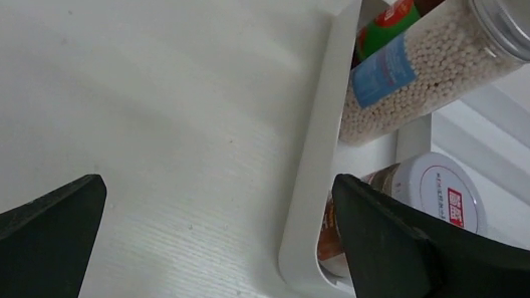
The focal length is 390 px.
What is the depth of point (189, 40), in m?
0.298
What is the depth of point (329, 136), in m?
0.274
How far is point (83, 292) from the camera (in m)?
0.206
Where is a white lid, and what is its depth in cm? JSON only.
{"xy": [430, 182], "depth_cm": 21.0}
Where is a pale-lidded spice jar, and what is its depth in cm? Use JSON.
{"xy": [494, 26], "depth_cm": 20.9}
